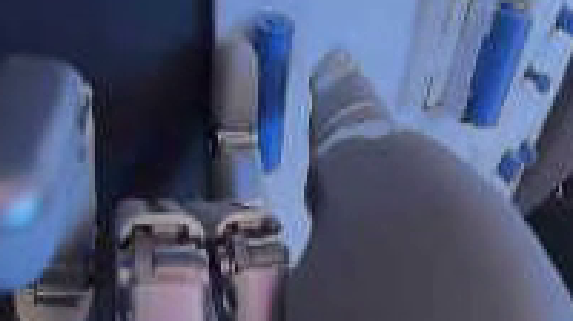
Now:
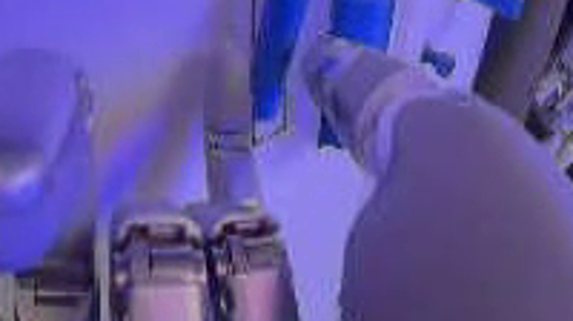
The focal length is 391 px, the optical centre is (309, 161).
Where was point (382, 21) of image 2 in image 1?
[521, 32]
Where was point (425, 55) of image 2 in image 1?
[527, 73]
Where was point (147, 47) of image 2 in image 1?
[375, 11]
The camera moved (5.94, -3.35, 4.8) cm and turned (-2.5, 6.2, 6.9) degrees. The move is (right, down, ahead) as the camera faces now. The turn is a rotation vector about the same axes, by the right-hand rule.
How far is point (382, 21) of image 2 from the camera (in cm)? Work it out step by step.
Same point in image 1: (521, 32)
Lens distortion: too large to triangulate
Depth ~ 16.1 cm
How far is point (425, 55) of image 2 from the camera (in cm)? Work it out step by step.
Same point in image 1: (527, 73)
Lens distortion: too large to triangulate
Depth ~ 25.1 cm
